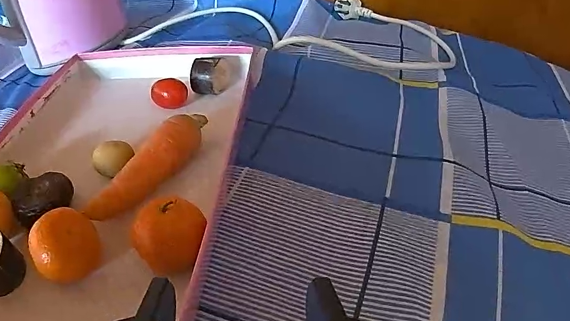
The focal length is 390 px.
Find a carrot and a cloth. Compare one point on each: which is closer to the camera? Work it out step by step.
Carrot: at (173, 144), depth ≈ 24.5 cm
Cloth: at (510, 214), depth ≈ 21.2 cm
Compare the depths: 21.2 < 24.5
Closer to the camera: cloth
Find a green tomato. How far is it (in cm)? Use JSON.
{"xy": [3, 178], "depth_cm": 22.5}
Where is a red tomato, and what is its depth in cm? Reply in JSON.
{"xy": [170, 92], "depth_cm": 30.2}
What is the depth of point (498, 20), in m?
0.379
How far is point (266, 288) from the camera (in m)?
0.192
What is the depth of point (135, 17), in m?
0.501
